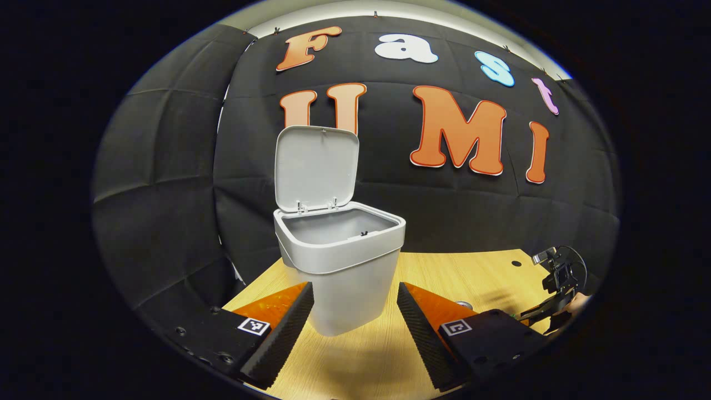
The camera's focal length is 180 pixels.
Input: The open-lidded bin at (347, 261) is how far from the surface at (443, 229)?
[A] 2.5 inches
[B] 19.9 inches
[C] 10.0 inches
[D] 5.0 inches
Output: B
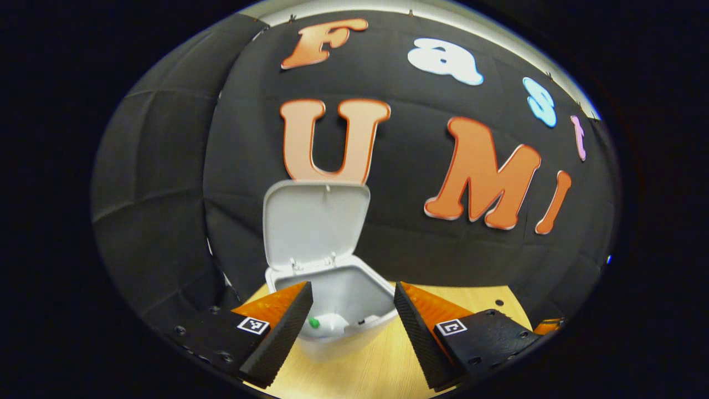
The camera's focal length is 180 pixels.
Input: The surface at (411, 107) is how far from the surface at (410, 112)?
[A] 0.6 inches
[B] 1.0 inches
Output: A
